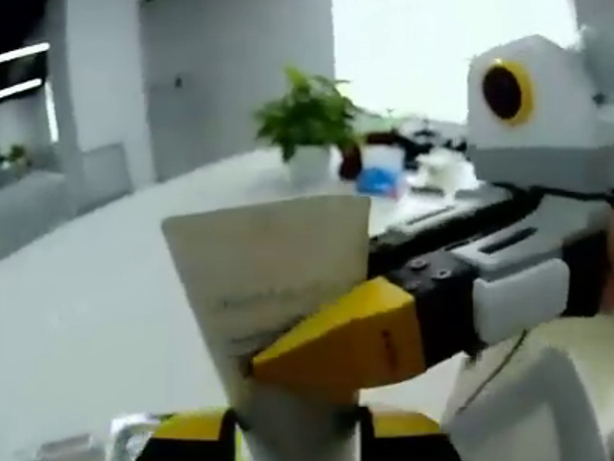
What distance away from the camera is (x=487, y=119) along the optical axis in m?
0.12

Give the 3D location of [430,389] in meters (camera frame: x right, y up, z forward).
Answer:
(0.154, -0.187, 0.345)

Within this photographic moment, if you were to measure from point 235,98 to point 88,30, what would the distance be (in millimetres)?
1464

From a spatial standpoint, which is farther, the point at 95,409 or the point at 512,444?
the point at 95,409

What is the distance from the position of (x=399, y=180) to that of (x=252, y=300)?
93.6cm

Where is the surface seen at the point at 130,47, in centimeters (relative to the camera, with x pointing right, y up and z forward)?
(-144.5, 161.8, 218.9)

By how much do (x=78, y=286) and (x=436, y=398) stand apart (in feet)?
2.25

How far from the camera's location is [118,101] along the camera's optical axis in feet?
7.52

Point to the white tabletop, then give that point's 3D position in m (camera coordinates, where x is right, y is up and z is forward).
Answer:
[53,338], at (-0.436, -0.173, 0.418)

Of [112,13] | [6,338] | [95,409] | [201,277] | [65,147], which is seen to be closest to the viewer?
[201,277]

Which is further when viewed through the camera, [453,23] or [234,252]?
[453,23]

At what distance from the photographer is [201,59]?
2676 millimetres

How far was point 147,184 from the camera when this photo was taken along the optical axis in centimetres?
286.1

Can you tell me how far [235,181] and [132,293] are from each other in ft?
2.21

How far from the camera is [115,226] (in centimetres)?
84.0

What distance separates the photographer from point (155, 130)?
3258 mm

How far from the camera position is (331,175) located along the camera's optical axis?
1.16m

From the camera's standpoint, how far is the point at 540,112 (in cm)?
9.4
